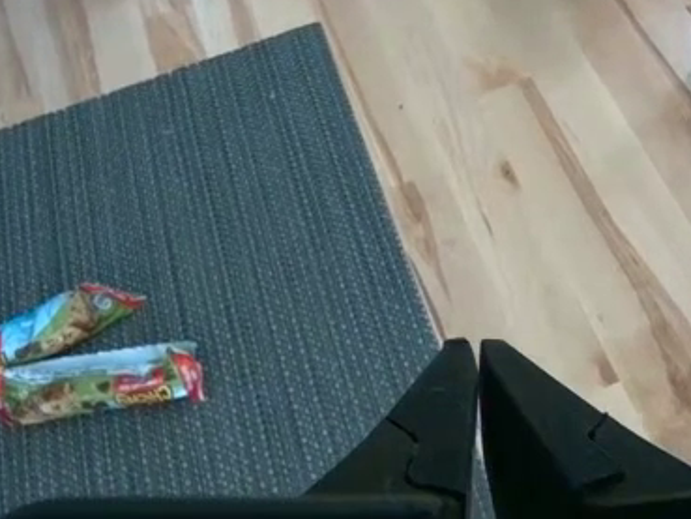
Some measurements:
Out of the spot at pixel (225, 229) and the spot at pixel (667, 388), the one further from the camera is the spot at pixel (225, 229).
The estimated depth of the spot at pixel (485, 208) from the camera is 40 centimeters.
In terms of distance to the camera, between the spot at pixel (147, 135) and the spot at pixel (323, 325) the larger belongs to the spot at pixel (147, 135).
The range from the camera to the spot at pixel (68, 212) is 46 centimeters.
